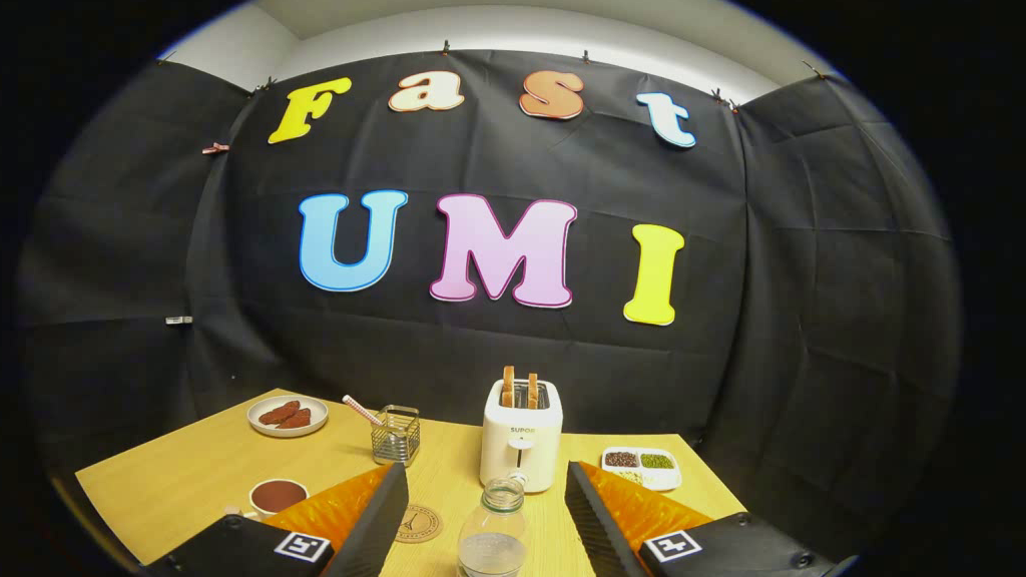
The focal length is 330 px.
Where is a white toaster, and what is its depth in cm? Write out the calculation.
Location: (520, 429)
Opposite edges: (483, 431), (559, 439)
Size in pixels = √((559 - 483)² + (439 - 431)²) = 76 px
Physical size ≈ 11.3 cm
Depth = focal length × physical size / size in pixels = 330 × 11.3 / 76 = 49.1 cm
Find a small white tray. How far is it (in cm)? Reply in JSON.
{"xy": [658, 479], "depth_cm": 48.0}
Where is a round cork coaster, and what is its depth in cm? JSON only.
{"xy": [423, 524], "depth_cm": 37.3}
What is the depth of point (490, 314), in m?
0.794
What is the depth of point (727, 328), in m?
0.783
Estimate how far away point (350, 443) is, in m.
0.598
